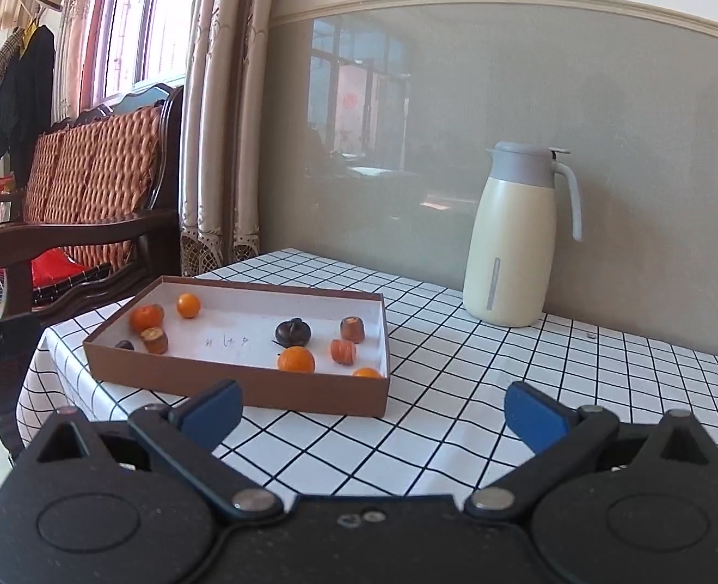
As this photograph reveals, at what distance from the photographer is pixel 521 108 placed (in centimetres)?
60.8

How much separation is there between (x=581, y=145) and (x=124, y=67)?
2141mm

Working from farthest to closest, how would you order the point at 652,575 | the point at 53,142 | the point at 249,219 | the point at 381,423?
1. the point at 53,142
2. the point at 249,219
3. the point at 381,423
4. the point at 652,575

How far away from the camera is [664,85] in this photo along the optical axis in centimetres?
45.9

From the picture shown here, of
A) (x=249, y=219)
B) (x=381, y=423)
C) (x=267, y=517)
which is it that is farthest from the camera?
(x=249, y=219)

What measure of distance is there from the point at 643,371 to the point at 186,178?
0.967m

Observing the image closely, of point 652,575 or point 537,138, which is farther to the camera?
point 537,138

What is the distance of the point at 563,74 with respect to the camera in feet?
1.804

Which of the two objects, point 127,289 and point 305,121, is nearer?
point 305,121

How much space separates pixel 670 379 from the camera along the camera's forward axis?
17.30 inches

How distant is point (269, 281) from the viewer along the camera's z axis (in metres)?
0.711

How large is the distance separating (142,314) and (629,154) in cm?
76.2

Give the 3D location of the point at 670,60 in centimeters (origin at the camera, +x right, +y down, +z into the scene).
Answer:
(50.9, -38.3, 43.6)

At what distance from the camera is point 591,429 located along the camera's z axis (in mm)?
75

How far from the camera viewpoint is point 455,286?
2.482ft

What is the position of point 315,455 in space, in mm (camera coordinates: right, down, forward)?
(-38, 140, 328)

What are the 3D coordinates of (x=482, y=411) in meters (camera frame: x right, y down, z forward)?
(0.127, 0.124, 0.397)

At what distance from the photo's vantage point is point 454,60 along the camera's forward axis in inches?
25.32

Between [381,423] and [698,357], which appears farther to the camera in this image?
[698,357]

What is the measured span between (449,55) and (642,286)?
537mm

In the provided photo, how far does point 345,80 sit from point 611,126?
20.84 inches

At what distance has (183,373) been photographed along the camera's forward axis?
0.372 meters

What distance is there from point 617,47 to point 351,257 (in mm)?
671
